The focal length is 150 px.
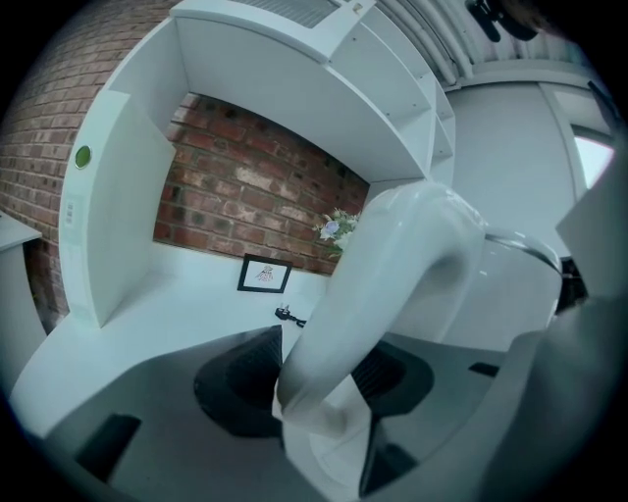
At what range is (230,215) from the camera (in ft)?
1.423

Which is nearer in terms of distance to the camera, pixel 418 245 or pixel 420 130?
pixel 418 245

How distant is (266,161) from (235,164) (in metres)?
0.103

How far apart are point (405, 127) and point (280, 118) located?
0.474 metres

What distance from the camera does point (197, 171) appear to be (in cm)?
34.5

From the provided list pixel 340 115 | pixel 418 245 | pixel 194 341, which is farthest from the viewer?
pixel 340 115

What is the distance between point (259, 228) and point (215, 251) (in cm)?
16.8

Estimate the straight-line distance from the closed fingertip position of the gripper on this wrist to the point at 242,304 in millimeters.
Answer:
323

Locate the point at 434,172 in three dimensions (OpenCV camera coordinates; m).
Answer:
(0.597, -0.402, 0.565)

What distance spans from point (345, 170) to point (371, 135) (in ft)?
0.959

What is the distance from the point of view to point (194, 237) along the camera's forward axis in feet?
1.296

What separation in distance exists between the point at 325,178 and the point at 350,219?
0.236 metres

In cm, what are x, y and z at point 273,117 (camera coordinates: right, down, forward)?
(-11.8, -39.1, 33.1)

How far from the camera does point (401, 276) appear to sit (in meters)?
0.050

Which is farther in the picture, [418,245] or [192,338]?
[192,338]

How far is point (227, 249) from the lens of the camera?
1.499 ft

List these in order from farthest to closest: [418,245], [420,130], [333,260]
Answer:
1. [333,260]
2. [420,130]
3. [418,245]

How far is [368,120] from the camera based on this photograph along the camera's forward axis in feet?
0.836

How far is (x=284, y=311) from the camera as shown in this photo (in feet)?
1.177

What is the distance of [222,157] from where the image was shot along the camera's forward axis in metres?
0.368

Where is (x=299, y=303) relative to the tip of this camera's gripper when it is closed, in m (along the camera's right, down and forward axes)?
(-0.056, 0.116, 0.365)

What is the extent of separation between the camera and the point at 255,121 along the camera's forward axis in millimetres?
373

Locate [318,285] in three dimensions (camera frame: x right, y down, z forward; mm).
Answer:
(17, 133, 581)

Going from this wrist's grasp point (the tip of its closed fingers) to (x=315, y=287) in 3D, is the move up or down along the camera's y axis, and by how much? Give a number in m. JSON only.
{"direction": "down", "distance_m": 0.087}

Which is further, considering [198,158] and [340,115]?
[198,158]

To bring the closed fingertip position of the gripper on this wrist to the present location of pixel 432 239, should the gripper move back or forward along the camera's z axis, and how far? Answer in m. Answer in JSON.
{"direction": "back", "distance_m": 0.062}

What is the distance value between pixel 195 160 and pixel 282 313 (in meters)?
0.513
